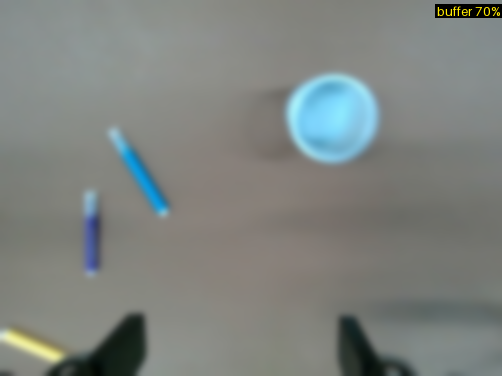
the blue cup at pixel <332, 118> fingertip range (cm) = 34
